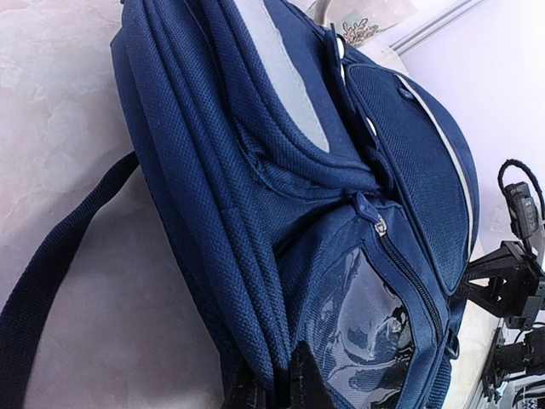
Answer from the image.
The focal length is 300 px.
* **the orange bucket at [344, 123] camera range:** No orange bucket visible
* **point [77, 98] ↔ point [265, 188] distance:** 5.0 inches
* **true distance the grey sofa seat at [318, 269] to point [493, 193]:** Can't see any grey sofa seat
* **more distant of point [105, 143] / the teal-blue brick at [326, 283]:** No teal-blue brick in view
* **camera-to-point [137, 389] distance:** 4.4 inches
